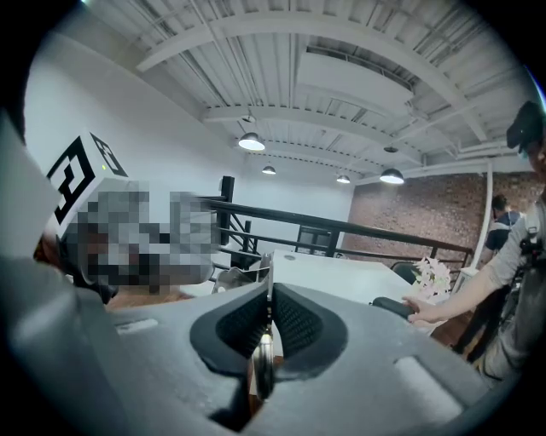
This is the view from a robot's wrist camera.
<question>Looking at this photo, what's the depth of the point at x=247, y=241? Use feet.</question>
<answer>12.6 feet</answer>
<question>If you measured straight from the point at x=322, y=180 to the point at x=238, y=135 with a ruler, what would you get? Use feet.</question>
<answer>13.3 feet</answer>
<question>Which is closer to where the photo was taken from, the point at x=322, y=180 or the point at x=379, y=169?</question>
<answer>The point at x=379, y=169</answer>
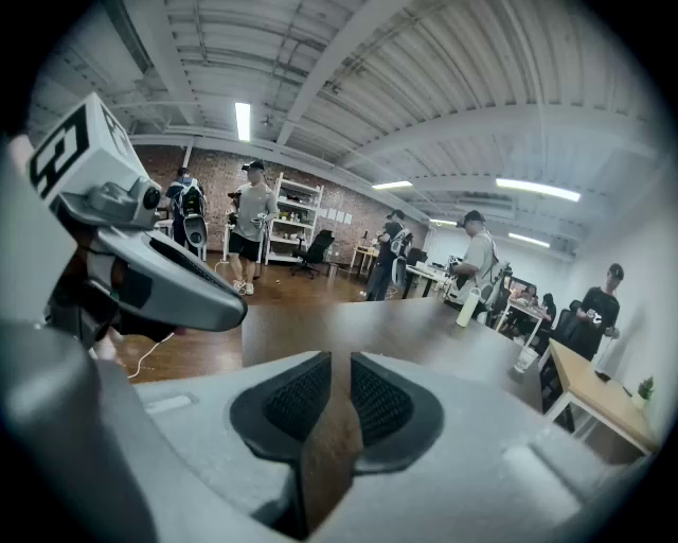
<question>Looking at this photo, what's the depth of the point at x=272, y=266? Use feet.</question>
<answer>11.1 feet</answer>
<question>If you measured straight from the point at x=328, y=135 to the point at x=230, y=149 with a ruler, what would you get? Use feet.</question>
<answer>7.2 feet</answer>
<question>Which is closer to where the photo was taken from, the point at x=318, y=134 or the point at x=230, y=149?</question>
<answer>The point at x=318, y=134</answer>
